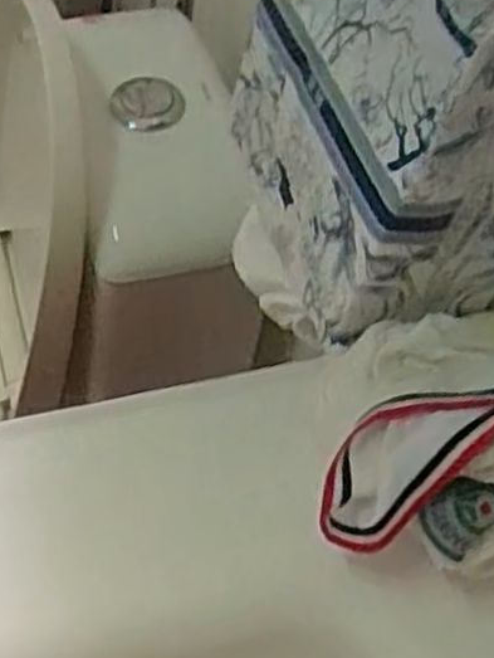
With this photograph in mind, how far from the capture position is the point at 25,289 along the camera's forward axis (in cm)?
114.0

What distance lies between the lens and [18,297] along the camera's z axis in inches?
45.17

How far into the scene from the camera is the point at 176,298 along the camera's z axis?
32.16 inches

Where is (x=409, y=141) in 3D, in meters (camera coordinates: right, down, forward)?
(0.080, -0.094, 0.473)

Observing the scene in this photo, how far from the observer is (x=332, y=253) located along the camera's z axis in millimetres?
543

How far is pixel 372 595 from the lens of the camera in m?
0.51

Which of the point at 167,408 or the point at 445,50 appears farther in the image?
the point at 167,408

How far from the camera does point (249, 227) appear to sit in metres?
0.66

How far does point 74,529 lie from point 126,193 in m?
0.39

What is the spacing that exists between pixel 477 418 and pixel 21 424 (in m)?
0.25

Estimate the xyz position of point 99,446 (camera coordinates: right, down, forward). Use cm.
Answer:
(-8.5, 6.8, 53.5)

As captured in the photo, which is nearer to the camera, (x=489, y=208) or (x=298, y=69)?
(x=489, y=208)

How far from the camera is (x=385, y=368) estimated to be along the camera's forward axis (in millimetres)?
494

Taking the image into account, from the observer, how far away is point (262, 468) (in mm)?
543

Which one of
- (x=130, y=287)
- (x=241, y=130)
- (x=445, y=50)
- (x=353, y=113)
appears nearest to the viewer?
(x=445, y=50)

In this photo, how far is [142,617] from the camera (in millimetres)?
503

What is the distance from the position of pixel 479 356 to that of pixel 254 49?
24.9cm

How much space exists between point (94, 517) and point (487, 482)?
8.35 inches

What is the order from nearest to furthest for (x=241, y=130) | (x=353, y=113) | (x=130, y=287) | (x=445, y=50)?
1. (x=445, y=50)
2. (x=353, y=113)
3. (x=241, y=130)
4. (x=130, y=287)

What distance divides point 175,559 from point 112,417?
0.286 ft

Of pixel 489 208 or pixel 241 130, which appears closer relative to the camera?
pixel 489 208

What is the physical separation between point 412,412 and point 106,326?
0.43 meters

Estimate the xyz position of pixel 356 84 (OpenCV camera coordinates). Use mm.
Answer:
(58, -131, 502)
